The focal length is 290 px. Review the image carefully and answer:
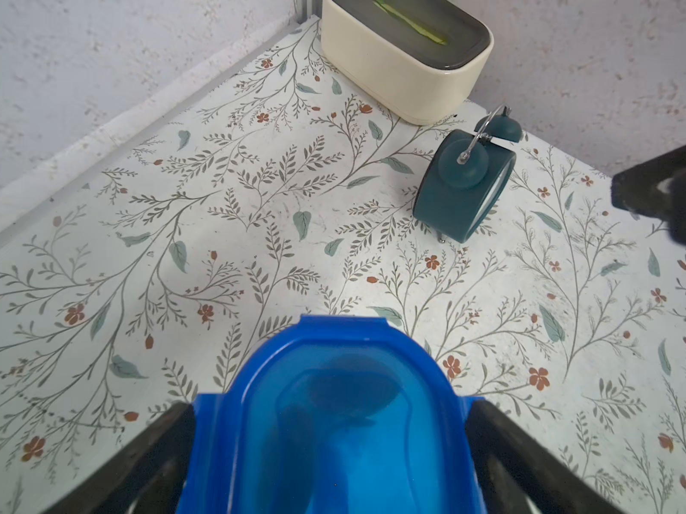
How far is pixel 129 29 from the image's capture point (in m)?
0.286

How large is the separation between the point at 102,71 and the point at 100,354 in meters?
0.261

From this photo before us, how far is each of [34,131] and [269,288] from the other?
0.861 feet

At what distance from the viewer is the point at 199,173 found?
300 mm

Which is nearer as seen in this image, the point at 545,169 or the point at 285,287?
the point at 285,287

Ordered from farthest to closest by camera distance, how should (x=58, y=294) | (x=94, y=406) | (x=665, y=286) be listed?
(x=665, y=286), (x=58, y=294), (x=94, y=406)

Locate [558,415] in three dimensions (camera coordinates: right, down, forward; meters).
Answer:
(0.175, 0.120, 0.237)

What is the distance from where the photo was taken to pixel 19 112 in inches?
9.81

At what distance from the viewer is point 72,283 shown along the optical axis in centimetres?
24.9

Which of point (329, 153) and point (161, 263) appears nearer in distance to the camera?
point (161, 263)

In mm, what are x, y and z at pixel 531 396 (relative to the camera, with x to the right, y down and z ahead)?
(155, 108, 240)

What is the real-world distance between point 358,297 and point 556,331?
18.1 centimetres

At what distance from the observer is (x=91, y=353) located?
0.228m

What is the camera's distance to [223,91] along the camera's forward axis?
13.60 inches

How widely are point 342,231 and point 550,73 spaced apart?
319 mm

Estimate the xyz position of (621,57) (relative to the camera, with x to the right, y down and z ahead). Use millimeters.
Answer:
(293, -197, 305)

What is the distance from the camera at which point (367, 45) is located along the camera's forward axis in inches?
12.68

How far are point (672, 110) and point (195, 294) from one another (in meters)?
0.515

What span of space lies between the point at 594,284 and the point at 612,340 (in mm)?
49

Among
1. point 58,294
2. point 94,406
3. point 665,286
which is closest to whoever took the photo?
point 94,406

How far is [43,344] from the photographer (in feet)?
0.749

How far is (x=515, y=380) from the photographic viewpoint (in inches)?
9.59

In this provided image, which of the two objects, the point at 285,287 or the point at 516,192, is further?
the point at 516,192
